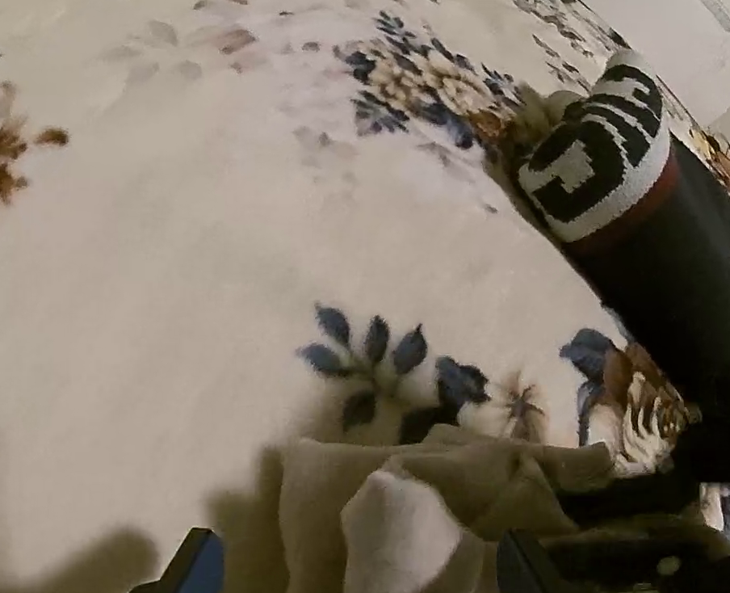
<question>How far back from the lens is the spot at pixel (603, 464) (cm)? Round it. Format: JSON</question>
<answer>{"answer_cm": 17}</answer>
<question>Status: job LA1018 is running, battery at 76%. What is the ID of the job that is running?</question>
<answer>The running job's ID is LA1018.</answer>
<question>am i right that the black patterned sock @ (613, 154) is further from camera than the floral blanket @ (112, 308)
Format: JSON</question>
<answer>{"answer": true}</answer>
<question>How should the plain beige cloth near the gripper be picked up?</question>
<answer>Pinch a raised fold gently</answer>
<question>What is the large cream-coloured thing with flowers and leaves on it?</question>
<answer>A floral blanket</answer>
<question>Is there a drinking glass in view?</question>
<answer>No, there is no drinking glass in view.</answer>
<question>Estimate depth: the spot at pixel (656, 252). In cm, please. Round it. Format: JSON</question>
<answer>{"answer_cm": 30}</answer>
